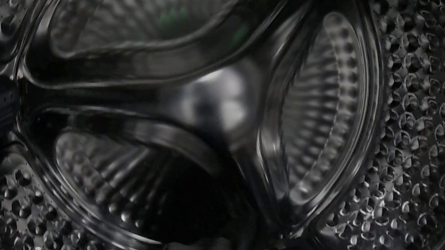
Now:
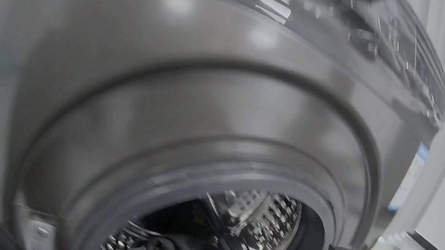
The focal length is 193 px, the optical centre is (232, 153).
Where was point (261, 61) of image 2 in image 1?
out of view
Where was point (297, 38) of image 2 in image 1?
out of view
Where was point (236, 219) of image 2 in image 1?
[303, 205]
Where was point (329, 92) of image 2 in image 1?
out of view
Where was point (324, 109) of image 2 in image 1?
out of view
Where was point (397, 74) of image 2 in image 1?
out of view
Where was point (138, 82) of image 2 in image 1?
out of view
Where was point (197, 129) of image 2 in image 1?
out of view
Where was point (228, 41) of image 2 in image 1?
out of view
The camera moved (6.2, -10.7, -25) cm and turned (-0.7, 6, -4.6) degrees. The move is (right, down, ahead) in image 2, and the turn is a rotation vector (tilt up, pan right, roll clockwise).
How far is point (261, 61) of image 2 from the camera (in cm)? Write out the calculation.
Same point in image 1: out of view, so can't triangulate
Depth by eye ≈ 11.2 cm
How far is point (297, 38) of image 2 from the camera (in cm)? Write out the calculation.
Same point in image 1: out of view, so can't triangulate
Depth by eye ≈ 10.9 cm
